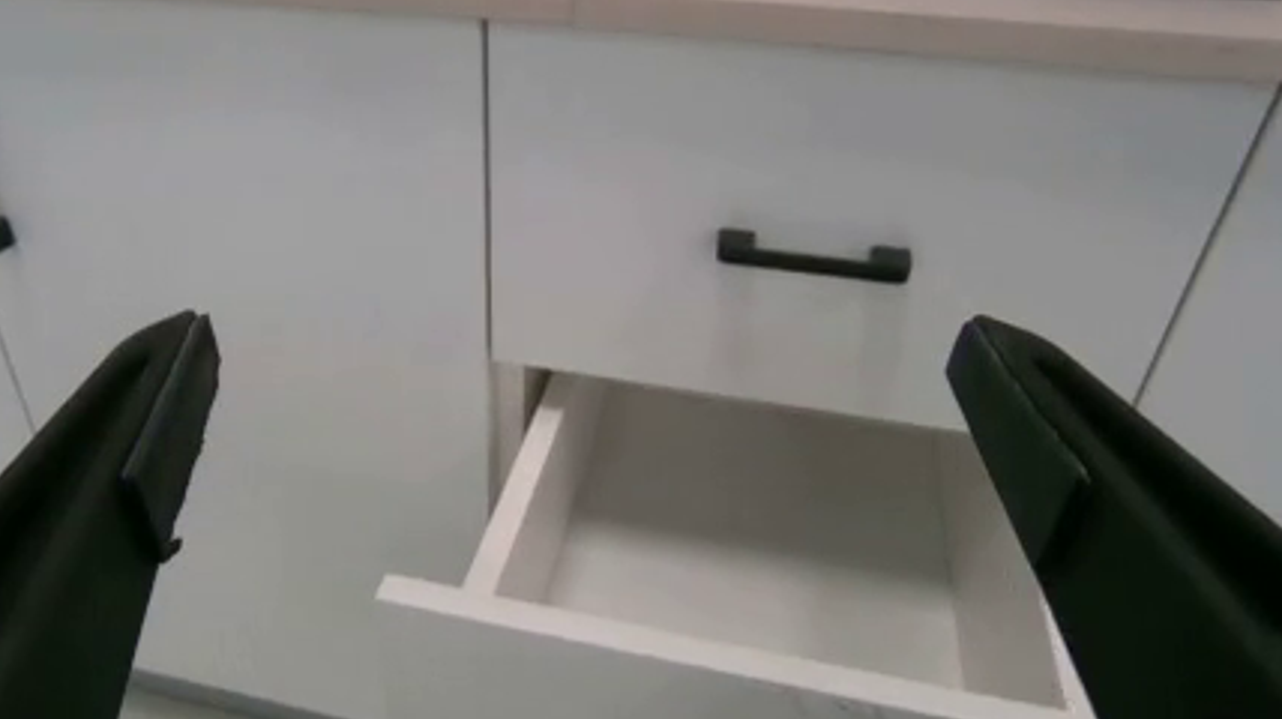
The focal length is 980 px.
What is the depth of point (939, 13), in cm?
44.2
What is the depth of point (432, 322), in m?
0.627
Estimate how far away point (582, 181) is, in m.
0.547
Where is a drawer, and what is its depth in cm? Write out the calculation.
Pixel: (1046, 178)
Endpoints: (492, 206), (1194, 264)
Apparent span = sqrt((1194 - 492)**2 + (264 - 206)**2) = 704 px
Real span ~ 36.9 cm
Depth = focal length * real span / apparent span = 980 * 36.9 / 704 = 51.4 cm
